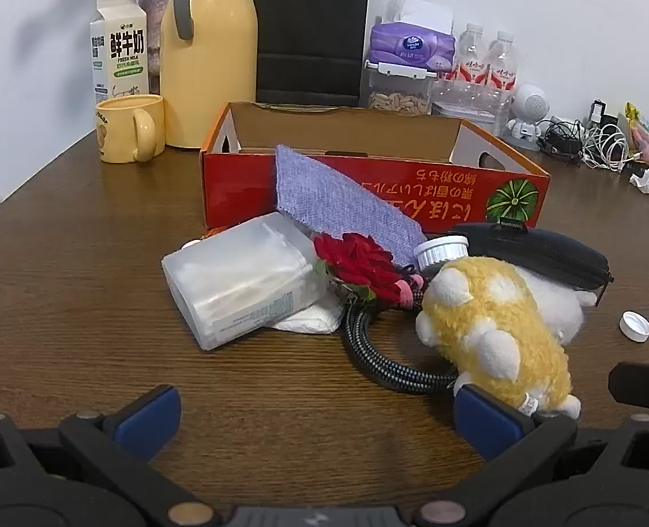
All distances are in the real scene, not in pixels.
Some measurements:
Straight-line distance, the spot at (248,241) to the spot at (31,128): 81.9 centimeters.
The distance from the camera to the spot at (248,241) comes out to 25.8 centimeters.
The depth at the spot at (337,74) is 65.8 centimeters.
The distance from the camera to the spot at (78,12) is 64.0 centimeters.
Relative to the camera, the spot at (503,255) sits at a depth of 25.6 centimeters.
